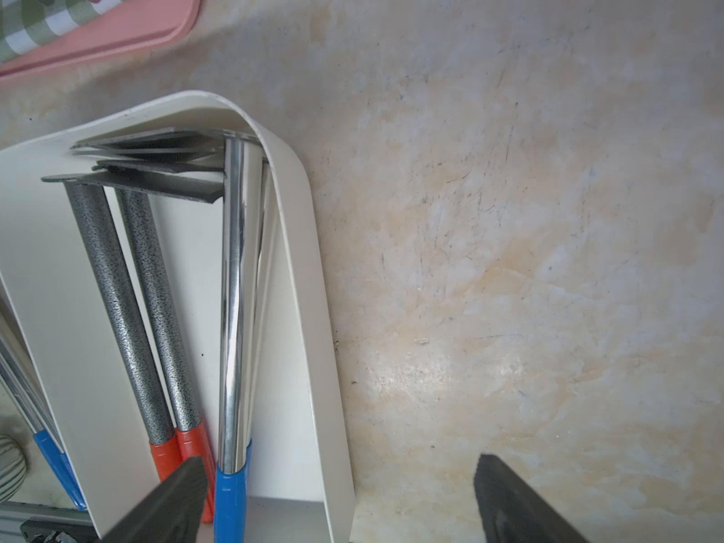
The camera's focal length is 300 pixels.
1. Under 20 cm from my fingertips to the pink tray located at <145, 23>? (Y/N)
N
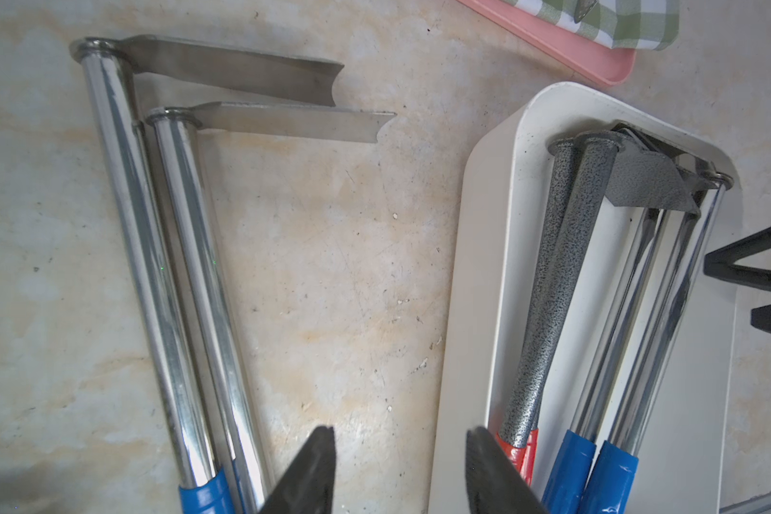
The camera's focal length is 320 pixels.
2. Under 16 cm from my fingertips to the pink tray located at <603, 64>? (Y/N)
N
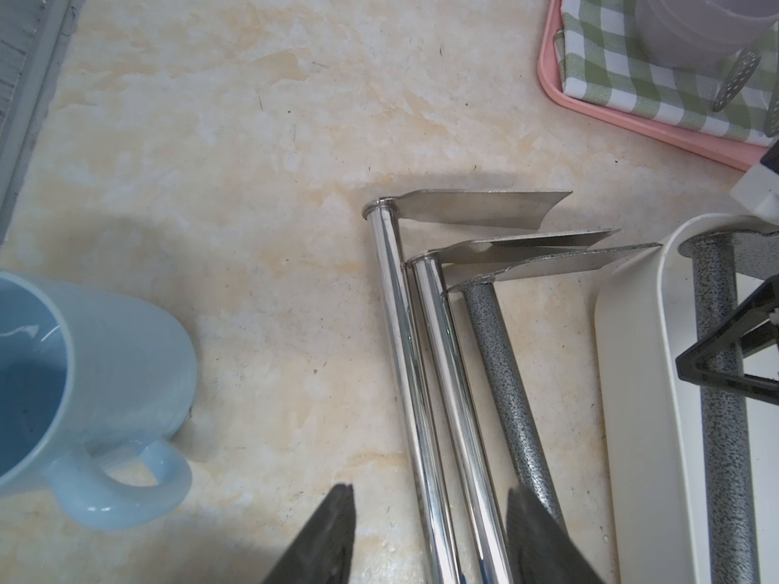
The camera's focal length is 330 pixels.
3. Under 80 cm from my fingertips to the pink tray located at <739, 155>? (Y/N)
Y
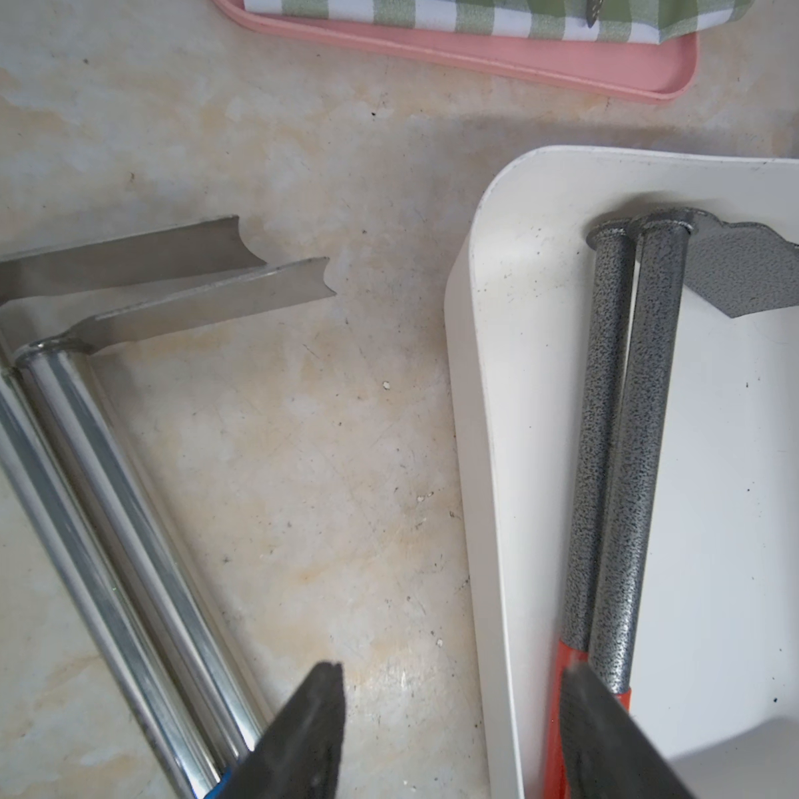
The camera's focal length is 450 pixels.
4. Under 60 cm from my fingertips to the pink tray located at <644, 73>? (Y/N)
Y
